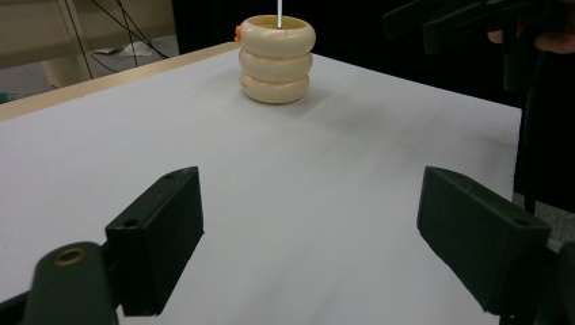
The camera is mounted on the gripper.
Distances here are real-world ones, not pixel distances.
1. Tell me how far it is between the spot at (x=235, y=58) and the spot at (x=503, y=222). Tell me briefly.
Somewhere around 21.9 in.
2. How far back from the lens is the spot at (x=383, y=168)? Tell me briefly.
12.7 in or so.
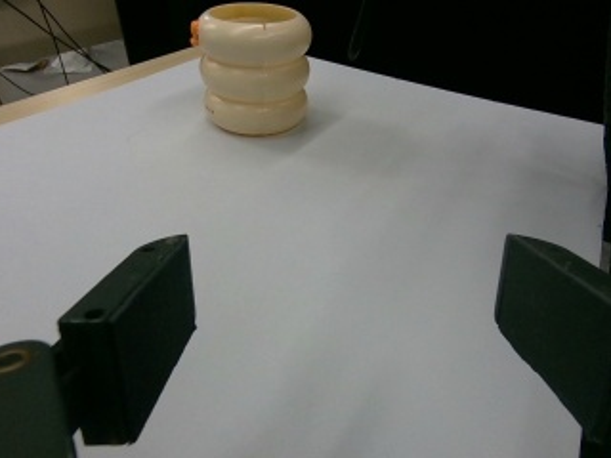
3. Tell me how far it is between the spot at (x=604, y=294) and the spot at (x=333, y=270). Tell me briefly.
Somewhere around 7.9 in.
4. How far back from the lens is the spot at (x=604, y=294)? Tell me briefly.
2.8 in or so.
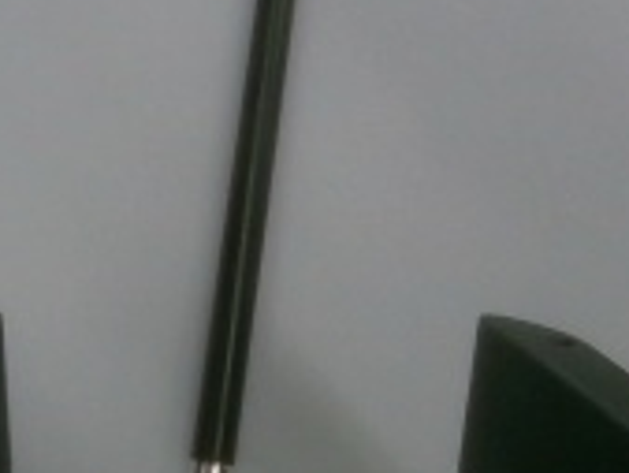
5. Tell me how far it is between the spot at (x=154, y=42) and the spot at (x=534, y=68). Tell me briefly.
Somewhere around 3.0 in.
6. How far back from the lens is the spot at (x=318, y=147)? Tell me briefly.
6.4 in or so.
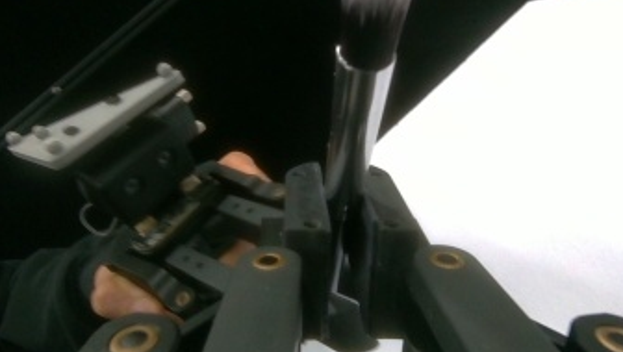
7. Tell me how far it is between the spot at (x=416, y=289) and the spot at (x=570, y=30). Tell me briefly.
Somewhere around 18.4 in.
8. How far back from the lens is the spot at (x=570, y=30)? Tell me briefly.
16.7 in or so.
